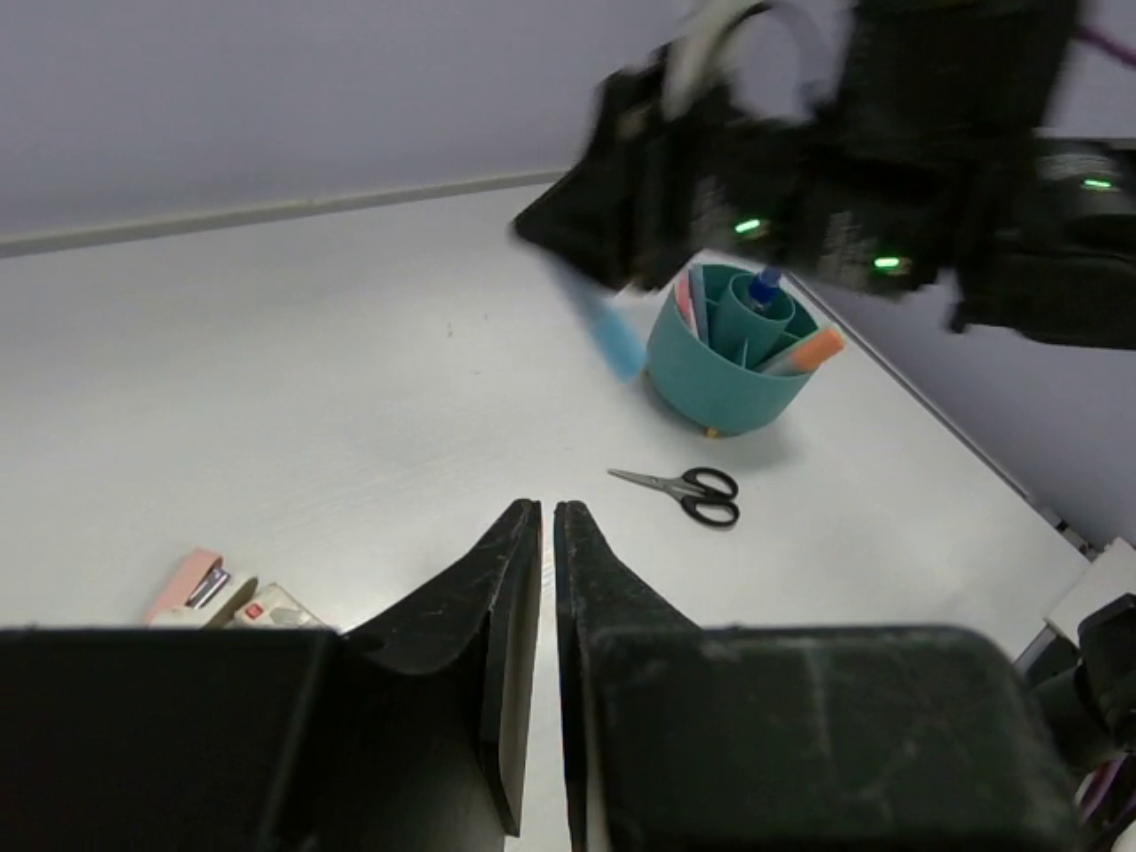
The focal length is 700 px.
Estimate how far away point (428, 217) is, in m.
0.731
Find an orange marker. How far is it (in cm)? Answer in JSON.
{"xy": [822, 345], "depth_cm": 57.8}
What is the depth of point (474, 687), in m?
0.071
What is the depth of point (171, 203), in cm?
63.4
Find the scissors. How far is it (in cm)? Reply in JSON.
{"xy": [696, 496], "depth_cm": 59.0}
